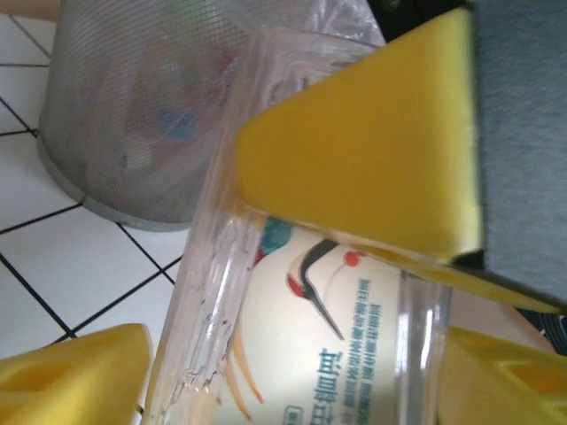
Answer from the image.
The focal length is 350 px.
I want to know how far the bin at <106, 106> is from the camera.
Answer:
0.26 m.
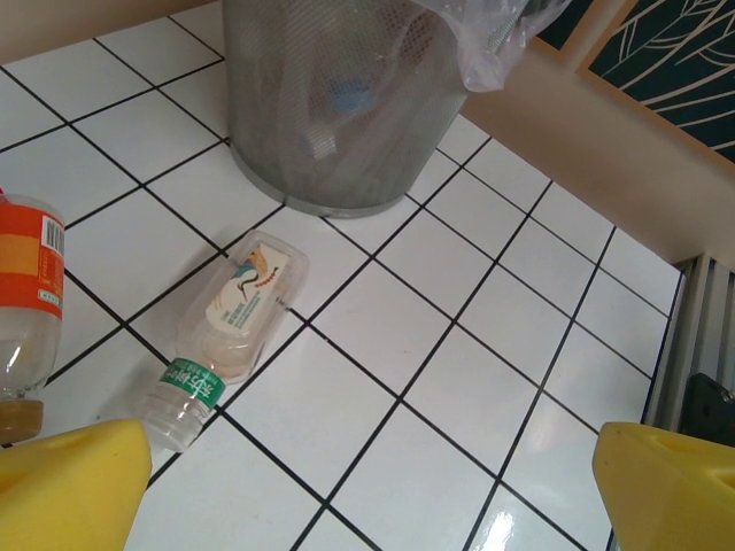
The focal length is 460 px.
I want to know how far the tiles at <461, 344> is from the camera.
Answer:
0.42 m.
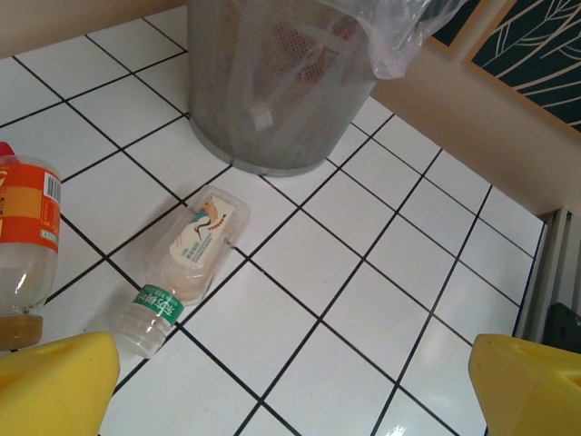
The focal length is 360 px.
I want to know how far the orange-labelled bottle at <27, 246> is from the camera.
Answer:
0.28 m.
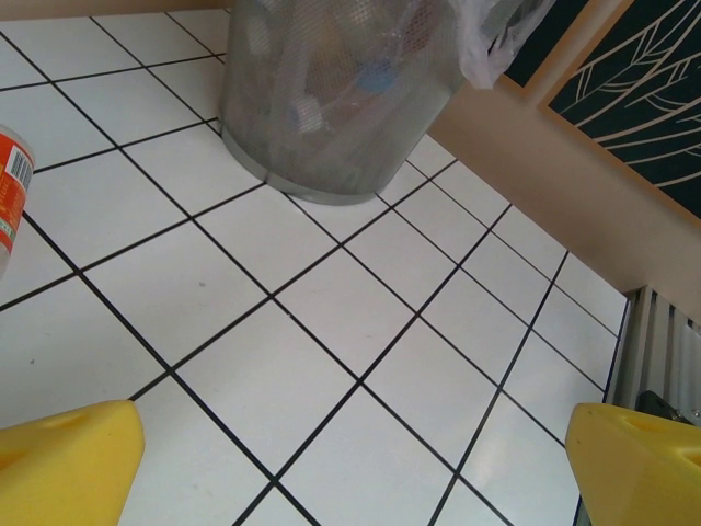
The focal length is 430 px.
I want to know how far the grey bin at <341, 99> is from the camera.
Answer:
0.35 m.
